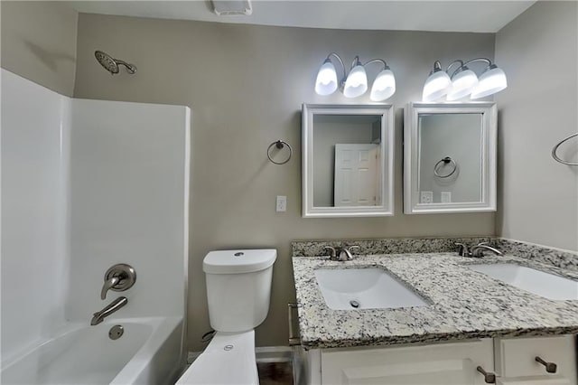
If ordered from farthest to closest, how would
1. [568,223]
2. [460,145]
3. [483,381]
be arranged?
[460,145] → [568,223] → [483,381]

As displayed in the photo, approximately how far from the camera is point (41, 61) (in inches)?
45.2

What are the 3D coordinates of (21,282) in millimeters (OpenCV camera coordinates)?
(-1305, 438, 1029)

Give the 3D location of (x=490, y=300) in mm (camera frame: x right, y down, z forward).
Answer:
(763, 408, 798)

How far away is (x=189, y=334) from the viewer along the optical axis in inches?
53.4

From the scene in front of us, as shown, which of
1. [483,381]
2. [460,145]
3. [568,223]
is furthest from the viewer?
[460,145]

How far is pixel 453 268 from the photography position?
112 centimetres

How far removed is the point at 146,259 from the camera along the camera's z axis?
1.29 meters

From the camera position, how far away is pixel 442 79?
126cm

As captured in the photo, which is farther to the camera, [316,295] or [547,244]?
[547,244]

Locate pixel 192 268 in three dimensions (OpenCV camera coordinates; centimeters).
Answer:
(-62, 49, 135)

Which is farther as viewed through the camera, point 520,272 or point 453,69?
point 453,69

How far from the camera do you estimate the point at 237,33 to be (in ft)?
4.48

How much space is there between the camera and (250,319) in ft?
3.81

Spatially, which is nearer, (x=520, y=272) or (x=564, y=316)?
(x=564, y=316)

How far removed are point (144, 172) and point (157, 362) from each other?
1.01 meters

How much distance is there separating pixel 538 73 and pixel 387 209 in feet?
3.63

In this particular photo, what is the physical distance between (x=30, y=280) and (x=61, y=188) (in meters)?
0.49

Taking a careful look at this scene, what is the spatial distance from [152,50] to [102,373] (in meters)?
1.89

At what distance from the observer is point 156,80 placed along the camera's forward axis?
4.40ft

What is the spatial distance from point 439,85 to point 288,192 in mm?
1117

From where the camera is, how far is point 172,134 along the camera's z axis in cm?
130

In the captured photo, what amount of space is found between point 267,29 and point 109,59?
0.93 metres
